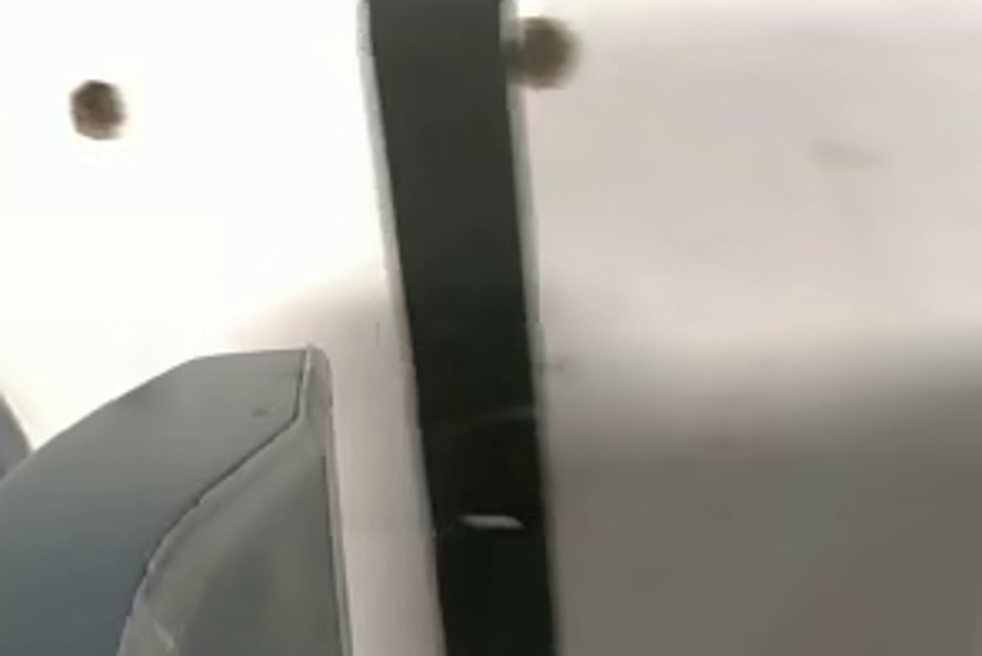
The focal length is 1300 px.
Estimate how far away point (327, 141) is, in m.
0.185
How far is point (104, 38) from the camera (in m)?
0.184
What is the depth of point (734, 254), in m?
0.183
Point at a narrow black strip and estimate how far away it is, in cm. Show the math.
Pixel: (474, 451)
Endpoints: (417, 421), (536, 413)
Apparent size = √((536 − 417)² + (421 − 413)²) = 119 px
Physical size ≈ 1.8 cm
Depth = focal length × physical size ÷ apparent size = 1300 × 1.8 ÷ 119 = 19.7 cm
